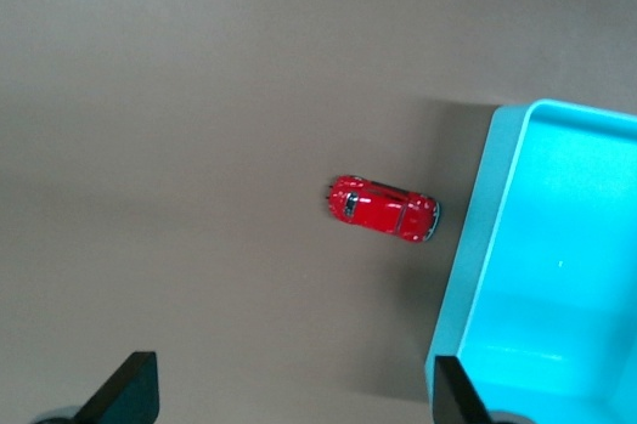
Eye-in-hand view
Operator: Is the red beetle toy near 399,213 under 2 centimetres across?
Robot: no
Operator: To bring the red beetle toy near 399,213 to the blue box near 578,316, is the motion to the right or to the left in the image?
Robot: right
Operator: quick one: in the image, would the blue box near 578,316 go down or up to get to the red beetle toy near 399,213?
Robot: up
